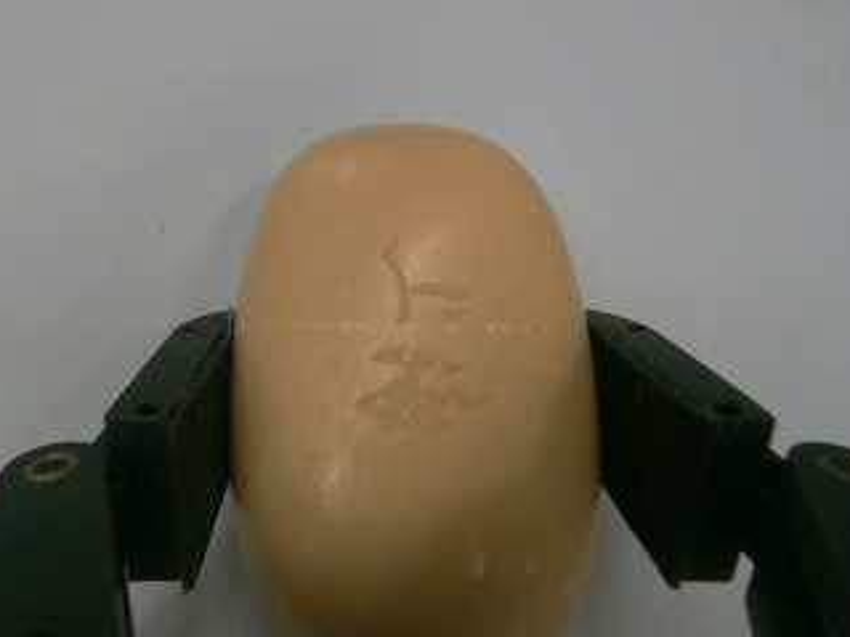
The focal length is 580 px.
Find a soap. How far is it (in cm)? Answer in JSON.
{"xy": [418, 436], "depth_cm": 7.3}
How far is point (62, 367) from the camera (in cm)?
11.5
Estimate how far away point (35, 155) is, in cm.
13.6
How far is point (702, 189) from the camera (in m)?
0.13
